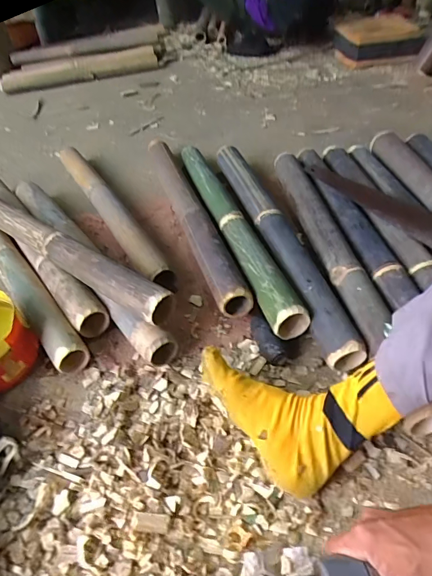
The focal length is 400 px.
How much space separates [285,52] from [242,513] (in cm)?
184.4

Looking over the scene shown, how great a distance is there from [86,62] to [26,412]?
1.645 m

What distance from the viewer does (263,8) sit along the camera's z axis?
5.777 feet

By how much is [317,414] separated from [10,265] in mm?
599

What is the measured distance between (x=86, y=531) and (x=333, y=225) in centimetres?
60.4

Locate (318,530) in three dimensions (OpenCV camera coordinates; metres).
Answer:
(0.116, 0.276, 0.458)

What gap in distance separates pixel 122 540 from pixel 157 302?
11.52 inches

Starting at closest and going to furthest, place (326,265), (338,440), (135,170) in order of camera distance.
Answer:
(338,440)
(326,265)
(135,170)

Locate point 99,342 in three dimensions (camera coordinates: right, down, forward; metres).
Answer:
(-0.191, 0.090, 0.659)

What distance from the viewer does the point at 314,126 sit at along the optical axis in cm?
115.8

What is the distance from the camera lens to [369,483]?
0.488m

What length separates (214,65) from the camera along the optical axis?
1.735 metres

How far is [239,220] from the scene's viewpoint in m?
0.778

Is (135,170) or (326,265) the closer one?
(326,265)

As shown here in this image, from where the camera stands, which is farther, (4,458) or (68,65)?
(68,65)

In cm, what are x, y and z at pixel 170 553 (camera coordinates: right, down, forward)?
(-5.0, 29.2, 44.3)

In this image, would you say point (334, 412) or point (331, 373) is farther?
point (331, 373)

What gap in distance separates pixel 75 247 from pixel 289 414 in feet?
1.446

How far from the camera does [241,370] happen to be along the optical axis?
2.024 feet

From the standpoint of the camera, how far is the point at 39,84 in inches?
69.00

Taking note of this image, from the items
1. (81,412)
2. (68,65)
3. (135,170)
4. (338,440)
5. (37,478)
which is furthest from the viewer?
(68,65)

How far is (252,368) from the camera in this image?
2.011ft

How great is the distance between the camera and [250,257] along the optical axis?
27.12 inches
